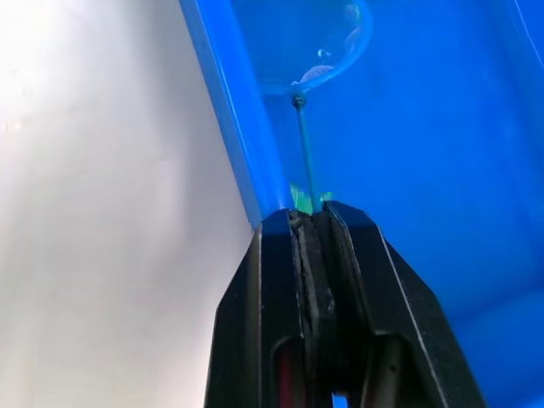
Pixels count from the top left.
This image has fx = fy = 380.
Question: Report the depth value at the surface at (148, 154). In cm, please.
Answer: about 18.5 cm

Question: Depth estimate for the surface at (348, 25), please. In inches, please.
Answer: about 6.4 in

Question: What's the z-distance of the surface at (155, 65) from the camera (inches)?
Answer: about 7.7 in

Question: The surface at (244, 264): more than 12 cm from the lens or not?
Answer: nope

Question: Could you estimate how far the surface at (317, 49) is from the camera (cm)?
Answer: about 16.1 cm

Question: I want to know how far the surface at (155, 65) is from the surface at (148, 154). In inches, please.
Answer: about 1.9 in

